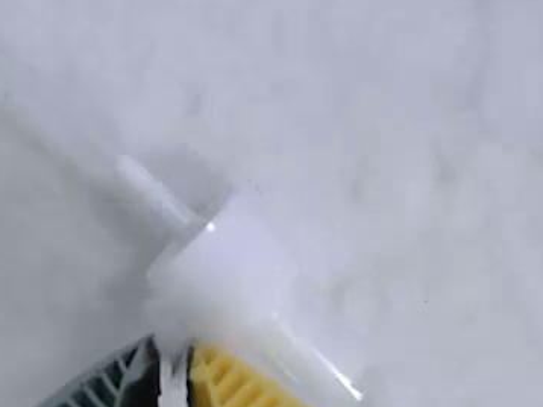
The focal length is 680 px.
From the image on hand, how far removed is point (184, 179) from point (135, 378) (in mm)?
42

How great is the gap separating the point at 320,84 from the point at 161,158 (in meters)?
0.034

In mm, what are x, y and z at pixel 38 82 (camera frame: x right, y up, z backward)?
(-46, 24, -134)

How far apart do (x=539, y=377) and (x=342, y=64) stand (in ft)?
0.233

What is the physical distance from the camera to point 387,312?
136mm

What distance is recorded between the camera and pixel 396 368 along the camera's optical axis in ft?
0.449

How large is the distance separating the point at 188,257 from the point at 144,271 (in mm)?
15

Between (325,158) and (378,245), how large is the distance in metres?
0.020

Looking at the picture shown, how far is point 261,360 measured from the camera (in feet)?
0.422

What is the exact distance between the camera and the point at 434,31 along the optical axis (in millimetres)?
130

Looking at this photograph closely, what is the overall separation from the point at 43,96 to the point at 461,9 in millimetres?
80

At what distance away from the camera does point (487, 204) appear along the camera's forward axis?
0.133 metres

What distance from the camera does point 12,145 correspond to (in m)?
0.136

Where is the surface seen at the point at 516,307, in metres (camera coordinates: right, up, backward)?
(0.047, -0.020, -0.134)

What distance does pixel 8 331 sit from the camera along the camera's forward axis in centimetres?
14.0

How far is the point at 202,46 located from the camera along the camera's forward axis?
13.2 centimetres

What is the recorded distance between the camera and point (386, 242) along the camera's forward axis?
0.440ft

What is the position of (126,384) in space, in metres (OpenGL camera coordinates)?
(-0.023, -0.029, -0.107)
